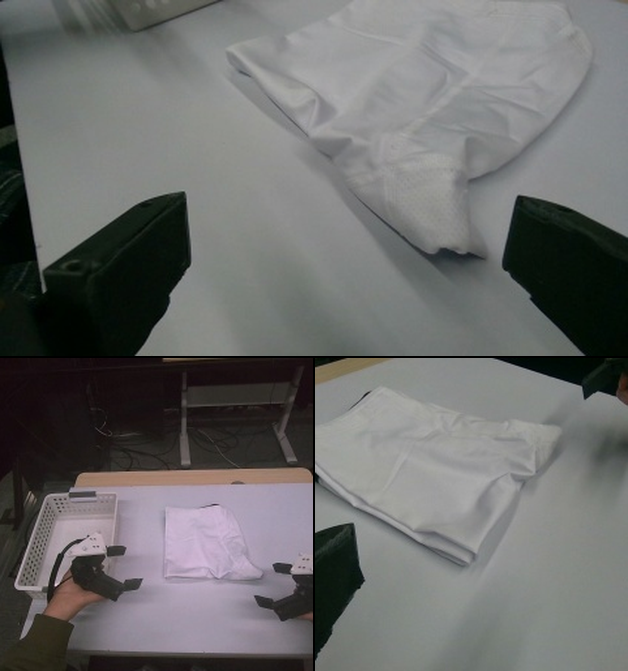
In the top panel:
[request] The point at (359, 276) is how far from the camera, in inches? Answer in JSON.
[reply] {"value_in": 6.1}
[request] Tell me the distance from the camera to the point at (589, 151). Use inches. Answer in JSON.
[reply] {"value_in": 7.3}
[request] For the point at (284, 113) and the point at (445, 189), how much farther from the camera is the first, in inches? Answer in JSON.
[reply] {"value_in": 3.2}
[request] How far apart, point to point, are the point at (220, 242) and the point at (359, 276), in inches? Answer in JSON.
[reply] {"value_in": 3.0}
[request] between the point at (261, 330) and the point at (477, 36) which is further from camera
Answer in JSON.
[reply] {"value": "point at (477, 36)"}
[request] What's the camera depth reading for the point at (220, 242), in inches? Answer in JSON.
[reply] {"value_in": 6.8}
